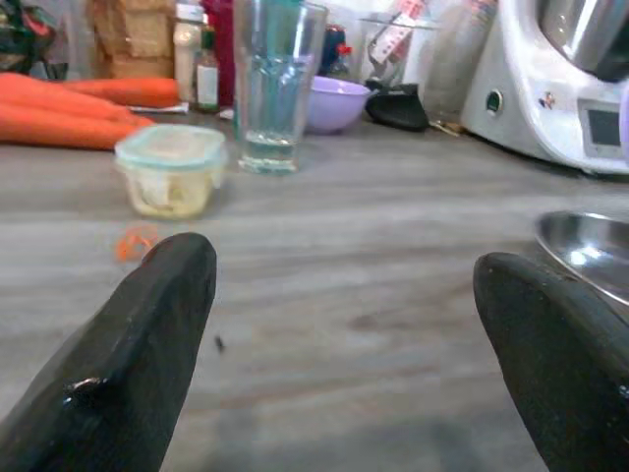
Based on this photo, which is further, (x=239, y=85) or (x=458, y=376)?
(x=239, y=85)

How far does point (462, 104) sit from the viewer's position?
0.735 m

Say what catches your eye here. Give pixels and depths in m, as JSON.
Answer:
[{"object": "steel dish", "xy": [582, 249], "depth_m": 0.276}]

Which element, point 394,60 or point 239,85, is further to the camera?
point 394,60

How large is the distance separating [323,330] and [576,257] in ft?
0.637

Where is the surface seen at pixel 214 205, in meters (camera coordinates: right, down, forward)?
(-0.078, -0.022, 0.299)

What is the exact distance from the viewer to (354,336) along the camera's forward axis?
0.189 meters

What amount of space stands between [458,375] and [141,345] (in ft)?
0.495

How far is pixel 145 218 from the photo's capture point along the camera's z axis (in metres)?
0.266

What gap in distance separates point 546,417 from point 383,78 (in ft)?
2.188

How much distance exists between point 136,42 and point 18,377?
501 mm

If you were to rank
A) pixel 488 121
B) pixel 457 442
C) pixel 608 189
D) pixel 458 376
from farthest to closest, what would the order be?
pixel 488 121 → pixel 608 189 → pixel 458 376 → pixel 457 442

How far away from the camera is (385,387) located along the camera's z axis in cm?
16.3

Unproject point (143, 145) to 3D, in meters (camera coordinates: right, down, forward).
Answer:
(-0.120, -0.061, 0.272)

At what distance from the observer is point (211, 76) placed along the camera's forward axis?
0.537 meters

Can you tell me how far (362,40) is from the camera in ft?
2.180

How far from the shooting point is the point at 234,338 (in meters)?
0.178

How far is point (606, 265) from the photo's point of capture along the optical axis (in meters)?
0.265
